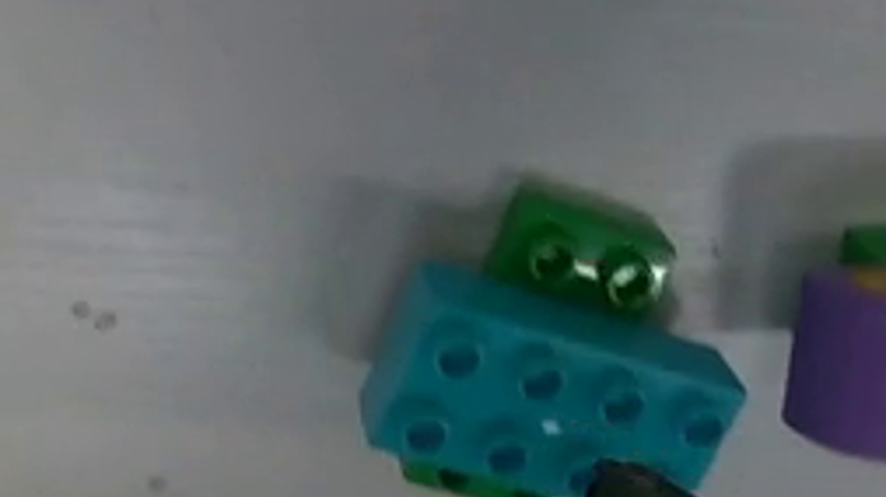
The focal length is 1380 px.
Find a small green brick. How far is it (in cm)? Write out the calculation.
Pixel: (600, 260)
Edges: (499, 231), (665, 273)
Apparent size = sqrt((665 - 499)**2 + (273 - 231)**2) = 171 px
Physical size ~ 3.2 cm
Depth = focal length * physical size / apparent size = 1380 * 3.2 / 171 = 25.8 cm
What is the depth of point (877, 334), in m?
0.240
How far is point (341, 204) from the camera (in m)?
0.261
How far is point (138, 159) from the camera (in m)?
0.256
